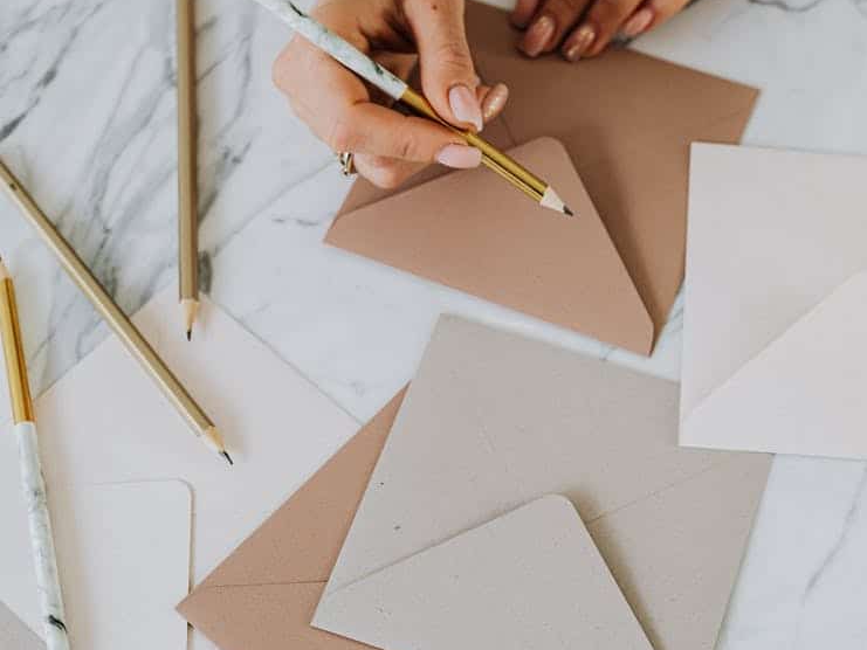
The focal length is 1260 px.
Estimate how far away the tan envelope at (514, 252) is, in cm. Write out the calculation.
Edges: (349, 190), (672, 307)
Physical span ≈ 18.2 cm
Span in the image = √((672 - 349)² + (307 - 190)²) = 344 px
Distance from the camera = focal length · physical span / span in the image = 1260 · 18.2 / 344 = 66.7 cm
